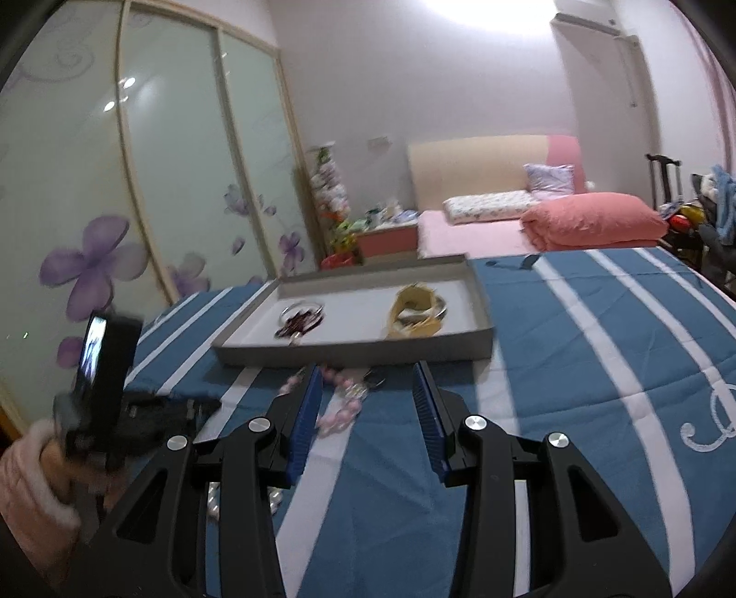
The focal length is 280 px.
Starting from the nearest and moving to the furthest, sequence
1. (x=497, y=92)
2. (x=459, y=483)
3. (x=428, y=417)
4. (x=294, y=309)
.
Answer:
1. (x=459, y=483)
2. (x=428, y=417)
3. (x=294, y=309)
4. (x=497, y=92)

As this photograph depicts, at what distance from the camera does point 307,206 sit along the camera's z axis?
227.0 centimetres

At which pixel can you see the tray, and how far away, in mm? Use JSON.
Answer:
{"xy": [350, 352], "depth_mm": 270}

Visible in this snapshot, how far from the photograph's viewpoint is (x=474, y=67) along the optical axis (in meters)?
1.56

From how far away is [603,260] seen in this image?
1.180ft

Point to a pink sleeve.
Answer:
(28, 488)

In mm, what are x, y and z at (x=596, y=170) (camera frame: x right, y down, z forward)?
(1961, -1094, 1657)

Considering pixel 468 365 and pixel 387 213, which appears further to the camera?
pixel 387 213

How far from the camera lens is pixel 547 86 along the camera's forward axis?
1.46 m

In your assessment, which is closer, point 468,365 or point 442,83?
point 468,365

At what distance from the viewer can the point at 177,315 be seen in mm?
554

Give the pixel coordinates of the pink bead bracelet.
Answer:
(347, 406)

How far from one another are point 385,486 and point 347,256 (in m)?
2.10

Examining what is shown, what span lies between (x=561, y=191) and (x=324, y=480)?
2309mm

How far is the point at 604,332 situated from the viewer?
22.4 cm

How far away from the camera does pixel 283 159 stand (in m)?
1.92

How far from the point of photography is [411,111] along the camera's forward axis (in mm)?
1852

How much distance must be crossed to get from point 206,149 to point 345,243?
130.5 centimetres

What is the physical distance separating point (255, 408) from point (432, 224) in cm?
176.9

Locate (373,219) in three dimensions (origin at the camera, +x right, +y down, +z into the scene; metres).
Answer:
(0.043, -0.603, 2.113)
